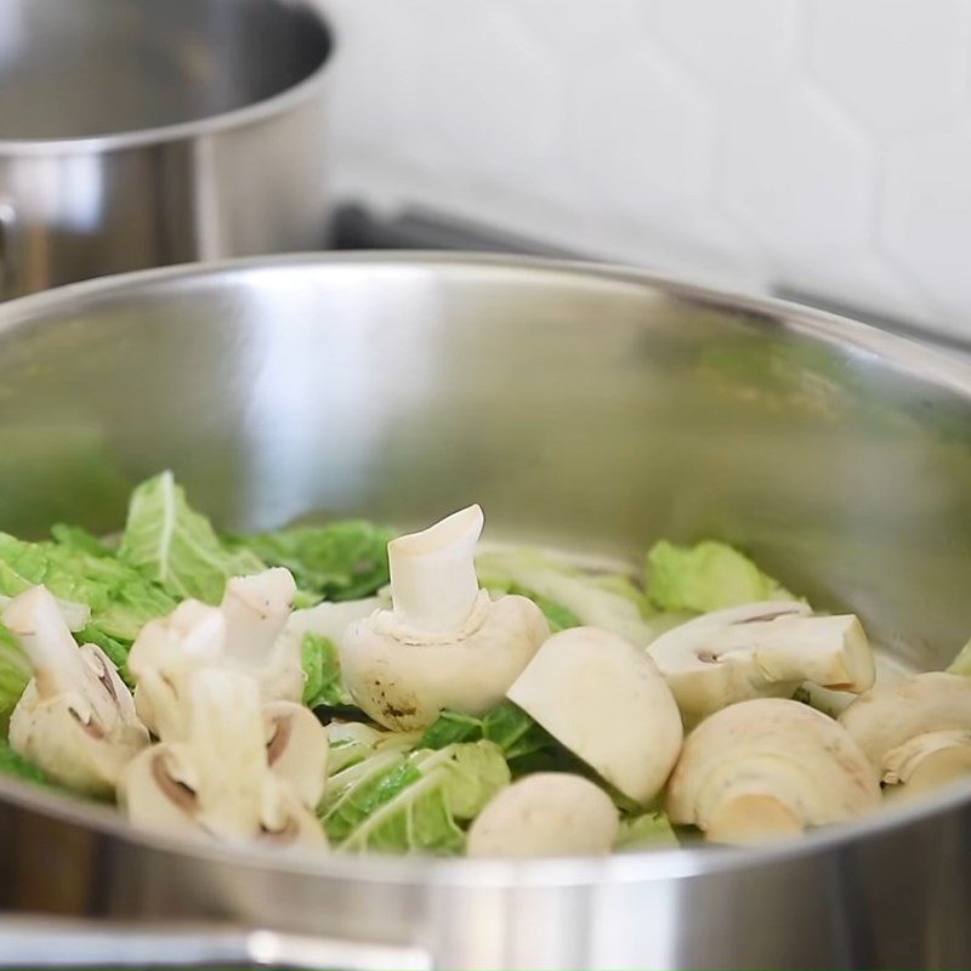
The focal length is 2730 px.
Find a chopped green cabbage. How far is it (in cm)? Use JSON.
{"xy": [412, 799], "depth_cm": 53.1}
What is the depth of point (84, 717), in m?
0.52
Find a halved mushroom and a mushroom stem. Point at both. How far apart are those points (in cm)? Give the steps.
Halved mushroom: at (761, 654), depth: about 56.7 cm
Mushroom stem: at (437, 573), depth: about 54.4 cm
Offset in the image plane: about 6.9 cm
Depth offset = 56.7 - 54.4 = 2.3 cm
Straight-line distance = sqrt(offset in the image plane^2 + depth offset^2) = sqrt(6.9^2 + 2.3^2) = 7.3 cm
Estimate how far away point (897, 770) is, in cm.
53.3
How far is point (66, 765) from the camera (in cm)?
51.5
